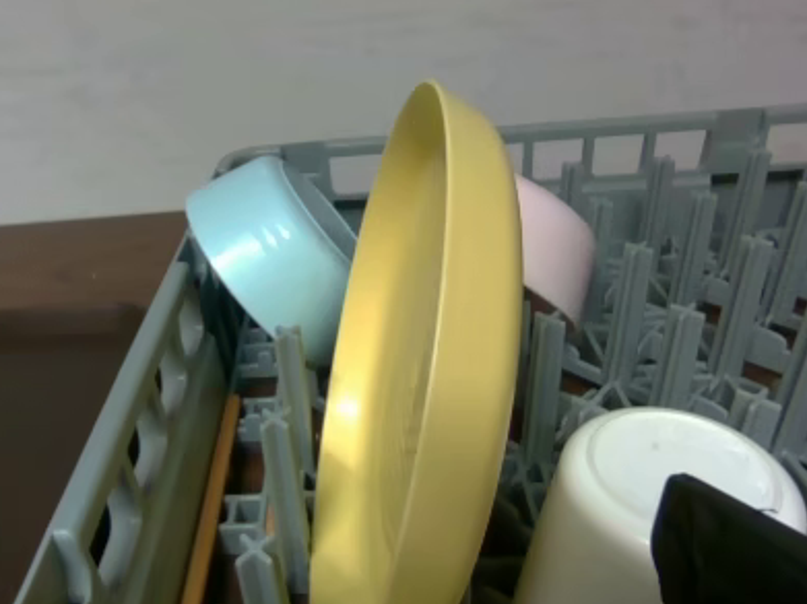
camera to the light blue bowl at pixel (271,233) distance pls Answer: 311 millimeters.
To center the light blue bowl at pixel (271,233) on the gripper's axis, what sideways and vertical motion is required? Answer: Go 19 millimeters left and 33 millimeters down.
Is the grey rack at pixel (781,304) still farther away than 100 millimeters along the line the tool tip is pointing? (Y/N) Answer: Y
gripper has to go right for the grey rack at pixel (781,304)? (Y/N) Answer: Y
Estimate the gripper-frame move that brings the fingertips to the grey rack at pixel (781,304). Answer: It's 273 millimeters right, 95 millimeters down and 280 millimeters forward.
